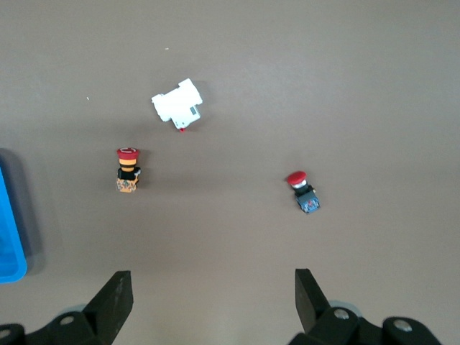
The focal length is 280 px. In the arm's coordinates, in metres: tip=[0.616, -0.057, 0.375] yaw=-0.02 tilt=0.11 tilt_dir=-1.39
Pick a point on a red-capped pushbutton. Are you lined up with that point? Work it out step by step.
Red-capped pushbutton: at (126, 152)
Spot straight below the gripper: (219, 160)
Gap right in the picture ≈ -0.162 m
Gap up in the picture ≈ 0.023 m
Picture right, in the arm's axes = (cos(yaw), sin(yaw)) = (cos(-0.02), sin(-0.02)) = (1.000, -0.020)
Picture up, in the arm's axes = (-sin(yaw), cos(yaw)) = (0.020, 1.000)
Move = gap right × picture right + gap up × picture up = -0.162 × (1.000, -0.020) + 0.023 × (0.020, 1.000) = (-0.162, 0.026) m
Goal = tip + move = (0.616, -0.057) + (-0.162, 0.026) = (0.454, -0.031) m
Distance to move = √((-0.162)² + 0.026²) = 0.164 m
Lined up (within 0.02 m)? 0.164 ≥ 0.02, so no
